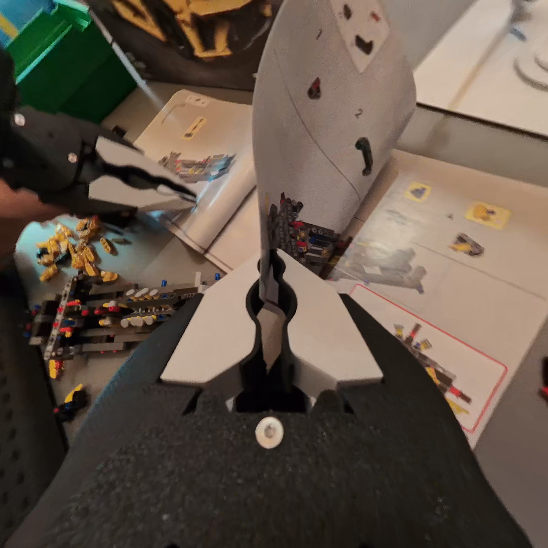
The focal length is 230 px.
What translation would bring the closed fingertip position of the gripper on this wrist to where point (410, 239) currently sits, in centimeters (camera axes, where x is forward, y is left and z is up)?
(4.0, -11.5, 1.4)

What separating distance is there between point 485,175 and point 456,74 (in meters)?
0.122

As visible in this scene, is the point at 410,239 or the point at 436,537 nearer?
the point at 436,537

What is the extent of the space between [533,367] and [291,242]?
0.173 metres

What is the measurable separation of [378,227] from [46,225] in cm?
50.5

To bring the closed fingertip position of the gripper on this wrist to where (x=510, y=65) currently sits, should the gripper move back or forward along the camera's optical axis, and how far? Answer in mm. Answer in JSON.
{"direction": "forward", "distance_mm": 60}

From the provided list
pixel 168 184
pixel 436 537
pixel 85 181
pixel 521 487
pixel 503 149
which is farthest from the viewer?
pixel 168 184

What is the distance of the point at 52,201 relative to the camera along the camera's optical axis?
0.204 meters

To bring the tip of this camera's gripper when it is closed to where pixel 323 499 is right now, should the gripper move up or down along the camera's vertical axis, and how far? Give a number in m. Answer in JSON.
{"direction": "down", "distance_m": 0.055}

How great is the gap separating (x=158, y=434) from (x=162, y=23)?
1.503 ft

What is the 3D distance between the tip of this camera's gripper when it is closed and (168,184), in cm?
18.2

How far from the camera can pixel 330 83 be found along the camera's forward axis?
0.425ft

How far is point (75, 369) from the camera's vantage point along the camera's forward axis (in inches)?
10.19

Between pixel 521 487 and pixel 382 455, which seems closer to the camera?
pixel 382 455

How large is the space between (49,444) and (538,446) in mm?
382

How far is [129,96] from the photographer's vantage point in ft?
1.430

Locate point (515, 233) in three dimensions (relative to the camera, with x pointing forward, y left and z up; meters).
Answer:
(0.170, -0.179, 0.030)

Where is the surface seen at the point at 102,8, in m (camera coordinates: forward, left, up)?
(0.331, 0.248, 0.383)

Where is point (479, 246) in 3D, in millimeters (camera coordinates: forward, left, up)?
(175, -156, 21)

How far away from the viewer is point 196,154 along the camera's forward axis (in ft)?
1.031

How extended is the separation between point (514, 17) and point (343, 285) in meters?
0.306

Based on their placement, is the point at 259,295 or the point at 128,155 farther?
the point at 128,155

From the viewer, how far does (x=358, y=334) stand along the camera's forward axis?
7.8 cm

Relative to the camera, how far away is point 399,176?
0.213 m

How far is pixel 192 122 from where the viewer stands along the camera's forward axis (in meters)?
0.343

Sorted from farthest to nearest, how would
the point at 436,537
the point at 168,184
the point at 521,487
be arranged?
the point at 168,184 > the point at 521,487 > the point at 436,537

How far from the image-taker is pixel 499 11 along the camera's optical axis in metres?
0.234
